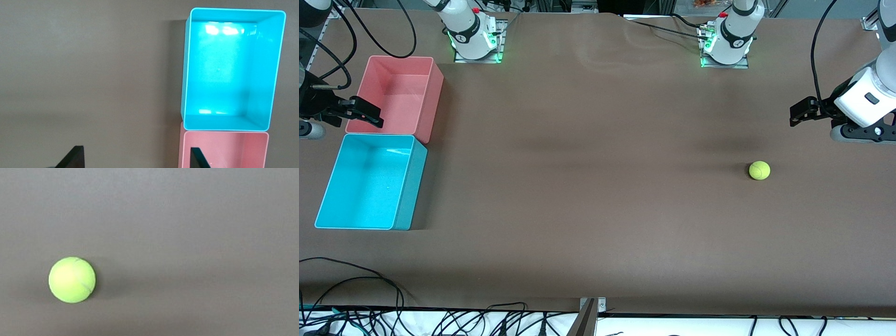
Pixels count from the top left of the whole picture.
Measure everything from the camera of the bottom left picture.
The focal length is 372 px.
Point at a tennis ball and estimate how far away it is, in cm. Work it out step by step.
Location: (72, 281)
Opposite edges: (48, 280), (96, 280)
Size in pixels = 96 - 48 = 48 px
Real size ≈ 6.6 cm
Depth = focal length * real size / size in pixels = 372 * 6.6 / 48 = 51.1 cm
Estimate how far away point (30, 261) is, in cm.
54.9
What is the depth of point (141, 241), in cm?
53.6
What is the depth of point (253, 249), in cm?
53.2
